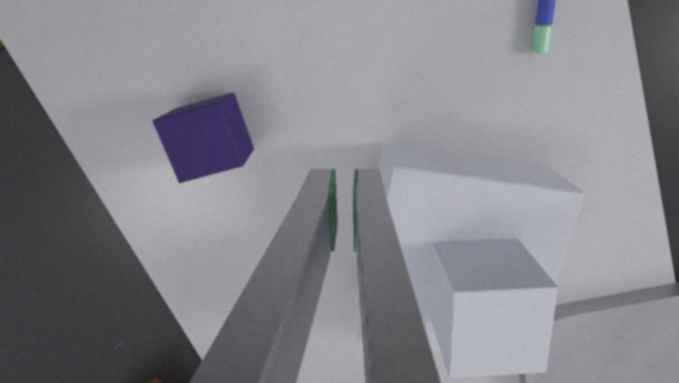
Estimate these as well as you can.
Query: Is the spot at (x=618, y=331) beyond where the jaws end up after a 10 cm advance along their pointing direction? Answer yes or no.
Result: no
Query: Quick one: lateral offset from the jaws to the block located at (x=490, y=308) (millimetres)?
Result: 53 mm to the right
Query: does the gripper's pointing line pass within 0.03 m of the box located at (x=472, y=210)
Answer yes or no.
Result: no
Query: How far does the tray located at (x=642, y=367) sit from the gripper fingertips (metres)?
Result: 0.236 m
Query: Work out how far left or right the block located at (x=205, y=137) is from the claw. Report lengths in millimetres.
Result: 60 mm to the left
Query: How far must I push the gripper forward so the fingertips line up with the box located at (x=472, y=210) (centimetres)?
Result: 2.8 cm
